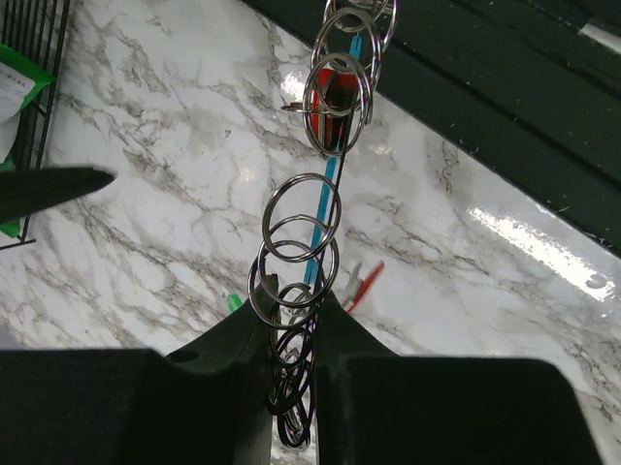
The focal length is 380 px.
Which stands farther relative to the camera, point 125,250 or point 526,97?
point 125,250

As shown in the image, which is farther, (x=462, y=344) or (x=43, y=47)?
(x=43, y=47)

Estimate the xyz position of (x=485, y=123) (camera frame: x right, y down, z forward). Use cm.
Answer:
(12.9, -8.5, 28.2)

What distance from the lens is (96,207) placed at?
19.47 inches

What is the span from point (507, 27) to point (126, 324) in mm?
557

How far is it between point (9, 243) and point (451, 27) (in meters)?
0.702

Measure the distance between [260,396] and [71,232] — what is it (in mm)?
558

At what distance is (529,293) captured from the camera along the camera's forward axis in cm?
30.1

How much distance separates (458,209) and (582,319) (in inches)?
4.95

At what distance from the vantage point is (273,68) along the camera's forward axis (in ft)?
1.108

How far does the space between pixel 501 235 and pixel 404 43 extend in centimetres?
16.8

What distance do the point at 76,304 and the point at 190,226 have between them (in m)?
0.293

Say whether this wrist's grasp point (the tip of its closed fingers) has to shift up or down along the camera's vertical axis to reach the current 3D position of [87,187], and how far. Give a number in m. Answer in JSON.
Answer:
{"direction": "up", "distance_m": 0.034}

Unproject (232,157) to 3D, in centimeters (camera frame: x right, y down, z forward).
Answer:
(-8.1, -8.0, 38.3)

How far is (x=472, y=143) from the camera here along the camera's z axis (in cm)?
29.0

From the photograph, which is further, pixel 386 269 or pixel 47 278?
pixel 47 278

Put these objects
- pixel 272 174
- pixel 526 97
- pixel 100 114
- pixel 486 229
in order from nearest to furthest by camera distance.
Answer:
1. pixel 526 97
2. pixel 486 229
3. pixel 272 174
4. pixel 100 114

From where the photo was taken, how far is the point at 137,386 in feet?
0.112

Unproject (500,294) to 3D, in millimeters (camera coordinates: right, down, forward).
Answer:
(154, 47, 311)

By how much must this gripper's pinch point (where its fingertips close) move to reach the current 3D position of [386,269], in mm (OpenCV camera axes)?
(73, 11, 198)

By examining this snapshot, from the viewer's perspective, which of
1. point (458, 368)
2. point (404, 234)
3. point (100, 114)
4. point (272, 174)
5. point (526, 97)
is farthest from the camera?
point (100, 114)

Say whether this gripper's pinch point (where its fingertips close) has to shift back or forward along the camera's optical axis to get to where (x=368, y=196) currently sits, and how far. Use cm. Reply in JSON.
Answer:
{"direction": "forward", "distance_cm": 18.5}

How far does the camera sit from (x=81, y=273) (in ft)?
1.805

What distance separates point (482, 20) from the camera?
0.863ft

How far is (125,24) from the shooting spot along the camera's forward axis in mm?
391

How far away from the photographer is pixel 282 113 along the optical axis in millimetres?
346

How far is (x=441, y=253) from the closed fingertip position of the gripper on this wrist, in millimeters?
207
